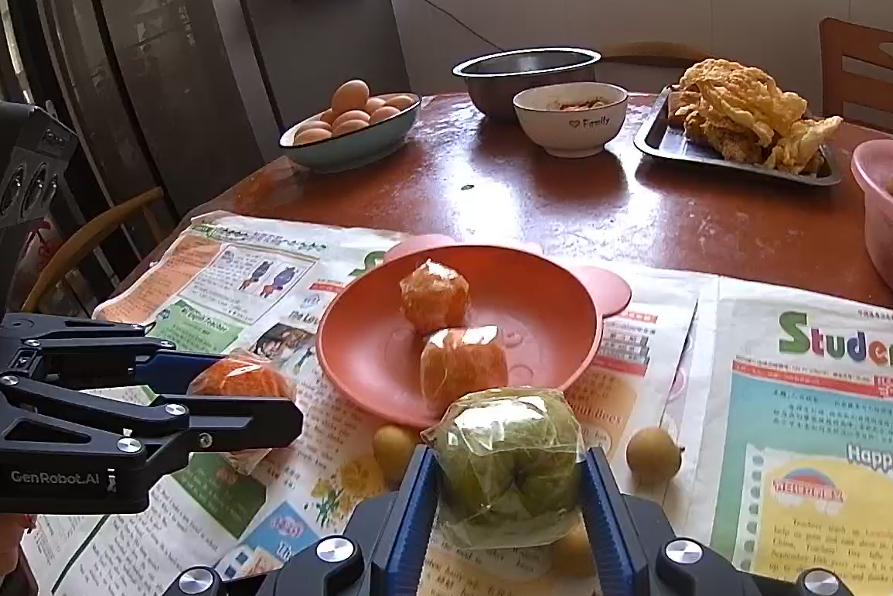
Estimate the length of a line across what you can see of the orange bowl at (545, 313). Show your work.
True size ≈ 14.6 cm
Opposite edges: (322, 366), (589, 292)
Size in the image = √((589 − 322)² + (366 − 292)²) = 277 px
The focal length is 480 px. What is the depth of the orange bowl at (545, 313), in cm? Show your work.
Distance = focal length × true size / size in the image = 480 × 14.6 / 277 = 25.3 cm
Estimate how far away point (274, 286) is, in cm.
34.5
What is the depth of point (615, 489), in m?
0.098
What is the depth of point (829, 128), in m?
0.338
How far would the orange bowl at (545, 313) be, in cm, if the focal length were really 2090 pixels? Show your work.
Distance = focal length × true size / size in the image = 2090 × 14.6 / 277 = 110.2 cm
